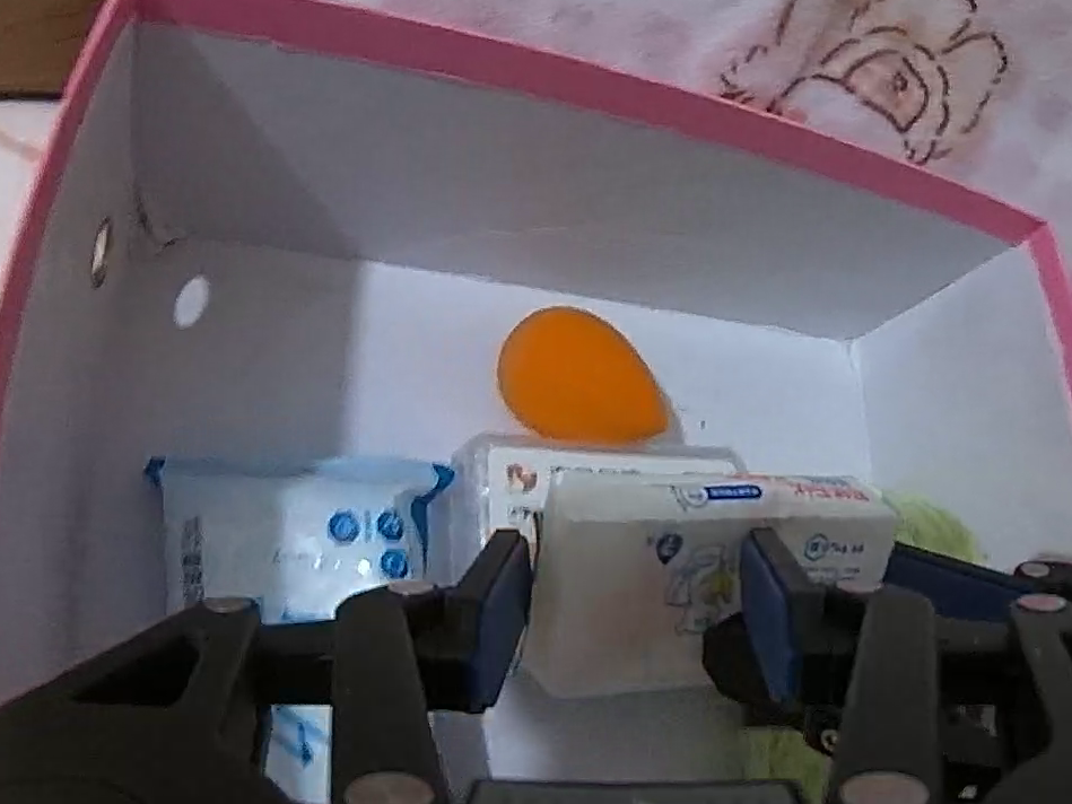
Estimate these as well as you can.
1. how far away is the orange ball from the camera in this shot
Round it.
The orange ball sits about 24 centimetres away.
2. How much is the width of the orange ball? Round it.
About 5 centimetres across.
